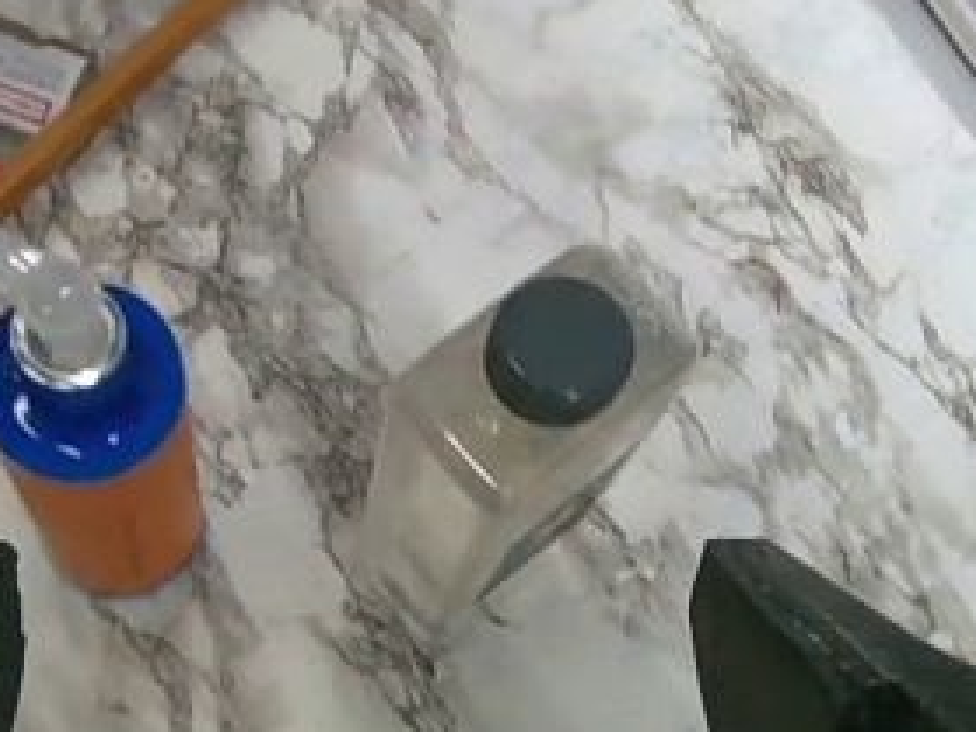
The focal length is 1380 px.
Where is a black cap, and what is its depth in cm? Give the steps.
Location: (561, 341)
Edge pixels: (525, 419), (592, 284)
Apparent size = sqrt((592 - 525)**2 + (419 - 284)**2) = 151 px
Physical size ~ 3.7 cm
Depth = focal length * physical size / apparent size = 1380 * 3.7 / 151 = 33.8 cm
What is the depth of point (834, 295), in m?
0.552
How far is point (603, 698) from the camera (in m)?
0.481
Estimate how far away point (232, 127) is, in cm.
55.1
